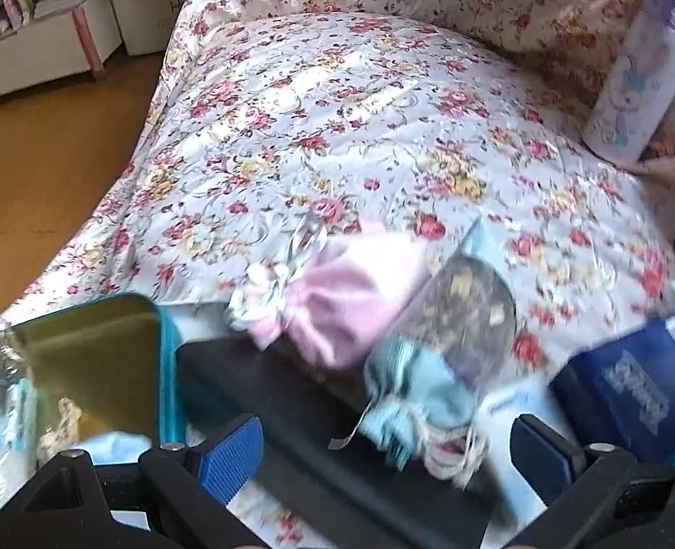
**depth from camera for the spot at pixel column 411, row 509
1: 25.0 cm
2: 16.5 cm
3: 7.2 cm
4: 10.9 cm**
2

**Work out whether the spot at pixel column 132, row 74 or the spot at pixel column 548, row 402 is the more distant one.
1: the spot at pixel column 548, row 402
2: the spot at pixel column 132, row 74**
2

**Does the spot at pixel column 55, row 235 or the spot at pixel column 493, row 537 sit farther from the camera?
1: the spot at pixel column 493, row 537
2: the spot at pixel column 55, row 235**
2

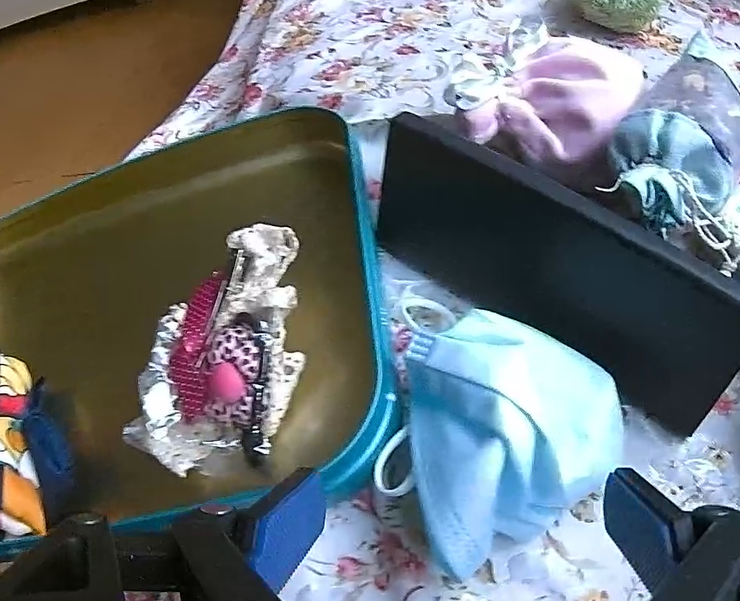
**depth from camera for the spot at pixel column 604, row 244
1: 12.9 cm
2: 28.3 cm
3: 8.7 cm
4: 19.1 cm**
4

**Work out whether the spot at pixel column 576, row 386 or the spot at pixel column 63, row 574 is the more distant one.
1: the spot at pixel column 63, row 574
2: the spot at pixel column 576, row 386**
2

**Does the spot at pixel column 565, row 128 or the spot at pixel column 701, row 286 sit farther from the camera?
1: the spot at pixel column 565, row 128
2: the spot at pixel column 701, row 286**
1

